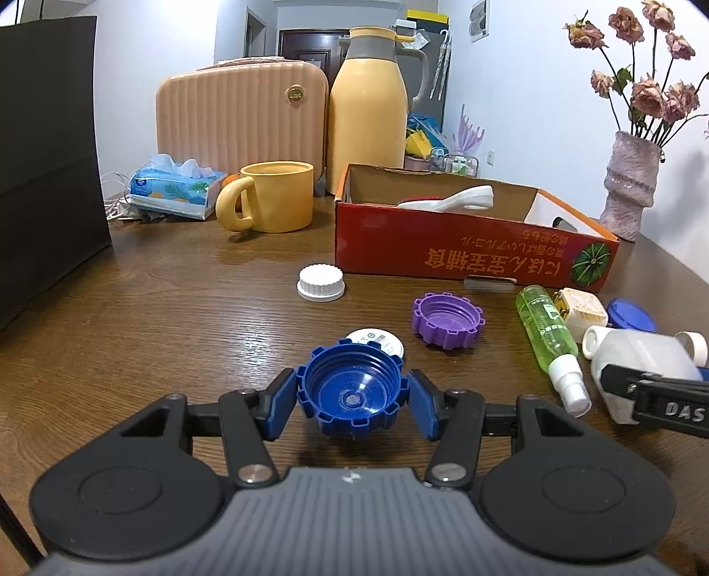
is the blue cap at [353, 387] farther from the camera than the purple cap at [456, 327] or closer? one word please
=> Closer.
Relative to where the blue cap at [353, 387] is in the frame, is the box at [523, 240] up or down?
=> Up.
Is the blue cap at [353, 387] on the right-hand or left-hand side of the box at [523, 240] in this picture?
=> Left.
In the camera's frame, what displacement brings the purple cap at [456, 327] to where the box at [523, 240] is? Give left/right, up/down and forward/back. Give it in metres.
=> Right by 0.090 m, then up by 0.077 m, then forward by 0.055 m.
Fingers open to 0.022 m. Is the blue cap at [353, 387] too wide for them?
=> Yep.
